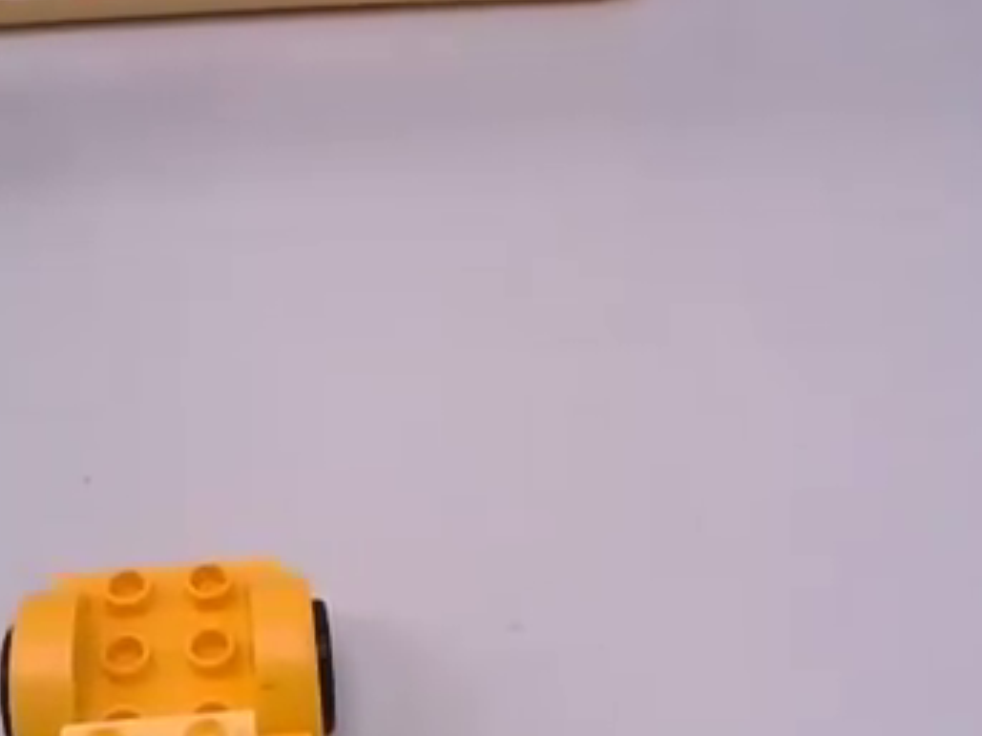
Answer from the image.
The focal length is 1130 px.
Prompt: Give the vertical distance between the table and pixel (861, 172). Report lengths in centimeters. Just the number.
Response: 0.0

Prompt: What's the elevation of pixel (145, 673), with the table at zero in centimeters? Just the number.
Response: 2.1

